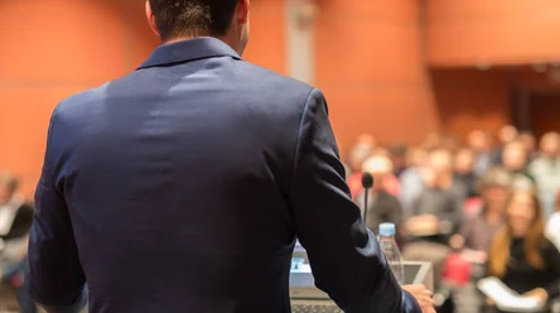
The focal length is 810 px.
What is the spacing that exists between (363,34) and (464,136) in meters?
2.98

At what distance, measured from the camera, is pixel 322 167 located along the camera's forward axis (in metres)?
1.24

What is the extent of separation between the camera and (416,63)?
1336cm

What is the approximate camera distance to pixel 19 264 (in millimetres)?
6692

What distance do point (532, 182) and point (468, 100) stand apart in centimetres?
700

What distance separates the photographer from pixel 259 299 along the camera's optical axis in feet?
4.11

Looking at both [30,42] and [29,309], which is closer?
[29,309]

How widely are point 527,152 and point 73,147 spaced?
9.23m

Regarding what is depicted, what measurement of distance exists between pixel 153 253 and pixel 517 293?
3632mm

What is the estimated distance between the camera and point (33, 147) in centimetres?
835

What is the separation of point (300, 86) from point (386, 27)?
11.7 metres

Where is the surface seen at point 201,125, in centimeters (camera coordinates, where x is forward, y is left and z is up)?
(123, 12, 5)

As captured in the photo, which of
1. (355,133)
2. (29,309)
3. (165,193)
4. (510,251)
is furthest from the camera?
(355,133)

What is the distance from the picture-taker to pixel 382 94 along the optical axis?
12.5 m

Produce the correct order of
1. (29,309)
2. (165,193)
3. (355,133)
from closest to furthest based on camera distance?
(165,193)
(29,309)
(355,133)

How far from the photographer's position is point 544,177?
875cm

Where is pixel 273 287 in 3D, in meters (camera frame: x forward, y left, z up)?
(1.27, 0.01, -0.20)

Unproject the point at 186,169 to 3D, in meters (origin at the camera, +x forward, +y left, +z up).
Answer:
(1.23, 0.14, -0.02)

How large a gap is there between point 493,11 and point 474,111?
212cm

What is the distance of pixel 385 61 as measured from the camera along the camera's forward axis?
12617 mm

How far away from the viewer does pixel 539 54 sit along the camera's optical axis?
12.3m

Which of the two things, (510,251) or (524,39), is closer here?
(510,251)

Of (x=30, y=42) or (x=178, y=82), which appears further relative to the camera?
(x=30, y=42)
